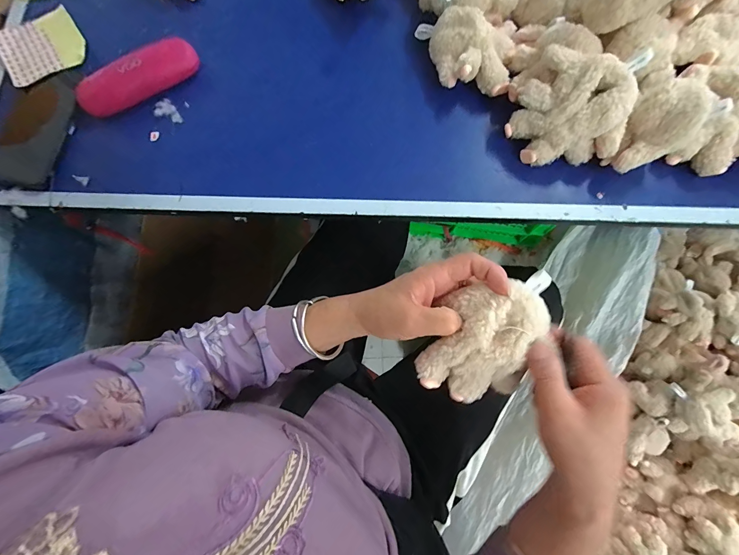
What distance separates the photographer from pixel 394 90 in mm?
422

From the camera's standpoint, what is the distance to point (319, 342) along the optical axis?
339mm

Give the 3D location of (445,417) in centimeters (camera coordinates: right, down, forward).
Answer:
(10.4, 18.9, 43.7)

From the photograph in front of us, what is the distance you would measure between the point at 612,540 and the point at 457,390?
0.649 meters

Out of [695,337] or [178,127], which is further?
[695,337]

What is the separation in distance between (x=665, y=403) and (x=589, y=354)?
584 millimetres

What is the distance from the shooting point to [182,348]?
0.322m

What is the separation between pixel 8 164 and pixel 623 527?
115.0 cm

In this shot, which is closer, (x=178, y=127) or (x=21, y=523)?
(x=21, y=523)

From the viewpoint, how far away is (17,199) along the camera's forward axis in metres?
0.382

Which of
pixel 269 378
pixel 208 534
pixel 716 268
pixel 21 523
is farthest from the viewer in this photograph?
pixel 716 268

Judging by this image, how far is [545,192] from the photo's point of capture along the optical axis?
0.394 metres

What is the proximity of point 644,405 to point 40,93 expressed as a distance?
3.718 ft

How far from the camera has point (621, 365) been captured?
676 millimetres

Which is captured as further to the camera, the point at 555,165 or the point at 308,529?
the point at 555,165

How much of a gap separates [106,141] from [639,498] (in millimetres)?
1119

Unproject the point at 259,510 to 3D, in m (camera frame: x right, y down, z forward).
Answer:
(-0.074, 0.156, 0.217)

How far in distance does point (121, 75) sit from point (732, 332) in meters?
1.166

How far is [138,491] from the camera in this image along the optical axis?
0.185 meters

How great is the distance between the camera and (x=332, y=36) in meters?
0.444

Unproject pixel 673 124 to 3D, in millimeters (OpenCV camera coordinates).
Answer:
(313, -158, 332)

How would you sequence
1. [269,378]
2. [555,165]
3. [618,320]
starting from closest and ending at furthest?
[269,378] < [555,165] < [618,320]

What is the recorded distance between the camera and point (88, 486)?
0.571 ft
